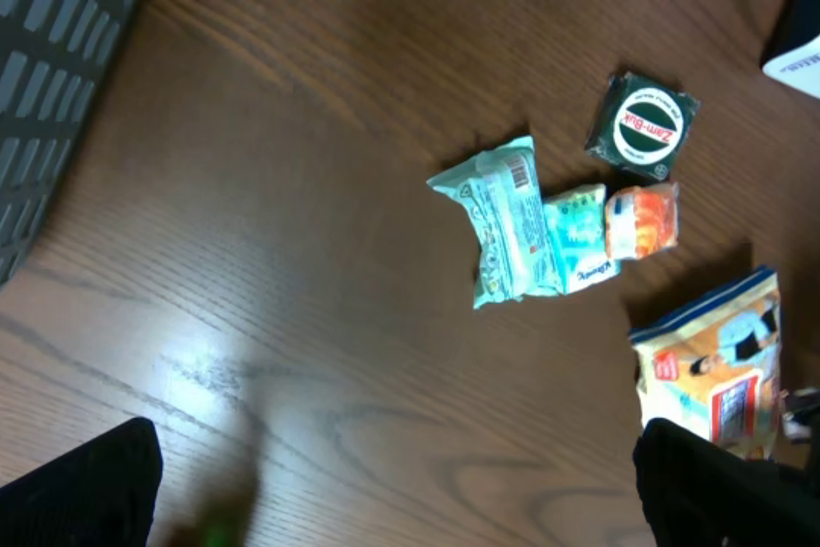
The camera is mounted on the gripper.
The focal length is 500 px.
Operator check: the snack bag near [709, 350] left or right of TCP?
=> right
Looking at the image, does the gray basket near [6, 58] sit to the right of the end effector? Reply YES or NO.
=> NO
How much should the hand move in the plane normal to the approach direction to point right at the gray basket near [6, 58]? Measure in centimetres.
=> left 15.8 cm, up 6.4 cm
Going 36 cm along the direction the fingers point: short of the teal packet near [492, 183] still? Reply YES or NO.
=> NO
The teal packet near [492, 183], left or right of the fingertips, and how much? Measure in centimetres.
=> right 7.0 cm
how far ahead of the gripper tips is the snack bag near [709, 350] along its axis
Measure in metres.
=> 0.262 m
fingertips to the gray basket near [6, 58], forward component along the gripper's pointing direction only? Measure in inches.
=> 5.8 in
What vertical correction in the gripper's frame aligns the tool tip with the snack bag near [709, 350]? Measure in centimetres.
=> down 16.0 cm
